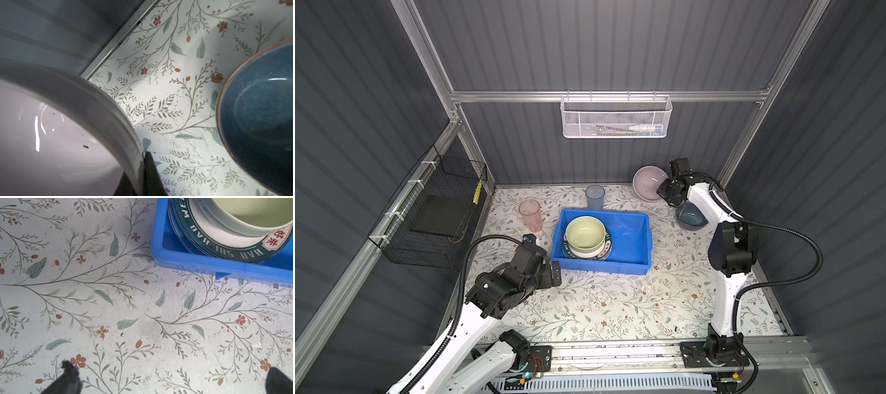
The lateral move that lines the hand up with the lettered plate at column 222, row 248 is 7.7 centimeters to the right.
By my estimate, the lettered plate at column 222, row 248 is 27.4 centimeters from the camera.
